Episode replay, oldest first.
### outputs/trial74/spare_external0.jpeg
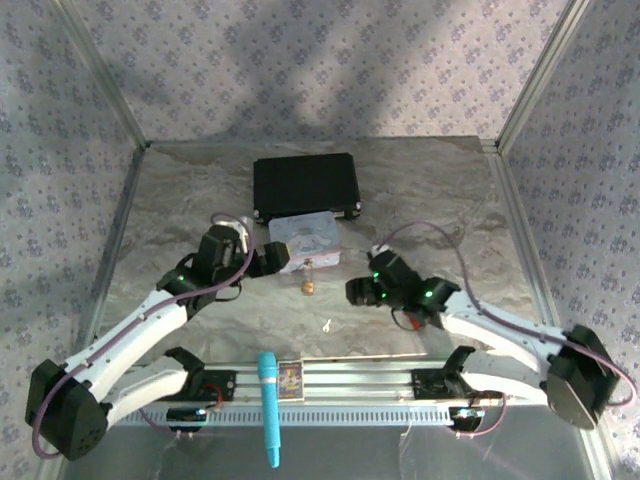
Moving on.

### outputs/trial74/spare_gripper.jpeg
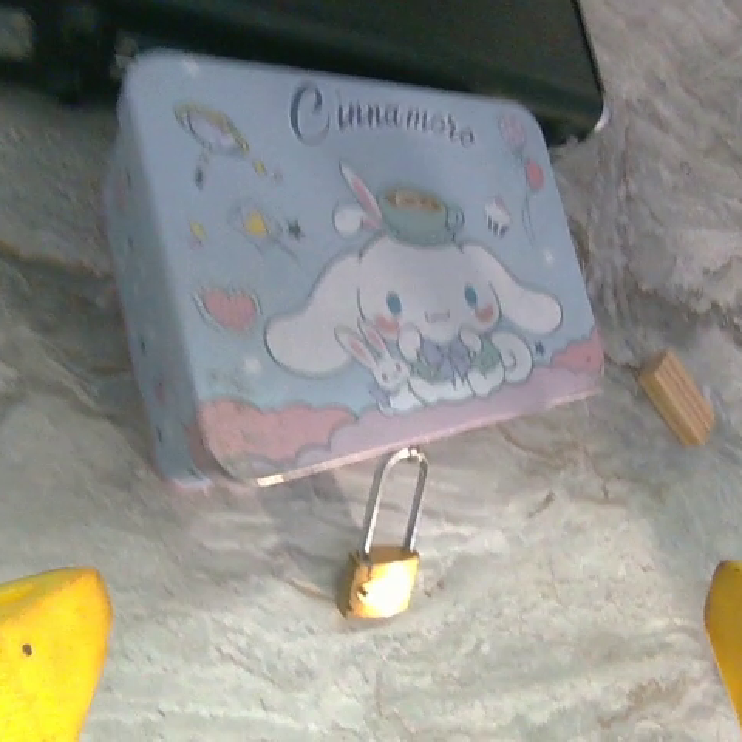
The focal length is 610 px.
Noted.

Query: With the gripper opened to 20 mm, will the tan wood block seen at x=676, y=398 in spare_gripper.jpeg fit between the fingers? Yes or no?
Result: no
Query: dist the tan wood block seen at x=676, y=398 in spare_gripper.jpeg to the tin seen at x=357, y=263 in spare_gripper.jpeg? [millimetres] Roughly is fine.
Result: about 275 mm
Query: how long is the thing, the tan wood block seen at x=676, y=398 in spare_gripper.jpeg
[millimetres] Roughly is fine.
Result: about 67 mm
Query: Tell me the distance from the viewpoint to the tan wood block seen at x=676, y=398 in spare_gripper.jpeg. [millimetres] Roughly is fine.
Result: about 387 mm
